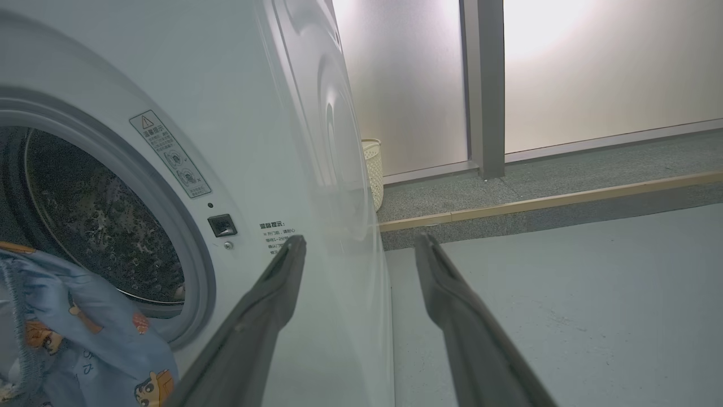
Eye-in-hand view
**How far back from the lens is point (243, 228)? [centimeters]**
26.9

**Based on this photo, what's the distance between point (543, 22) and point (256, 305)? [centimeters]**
130.3

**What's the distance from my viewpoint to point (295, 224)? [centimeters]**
24.3

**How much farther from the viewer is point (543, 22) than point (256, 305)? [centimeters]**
88.0

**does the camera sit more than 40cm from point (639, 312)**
Yes.

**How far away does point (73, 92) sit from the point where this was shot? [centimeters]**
22.6

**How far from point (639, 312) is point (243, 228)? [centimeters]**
84.8

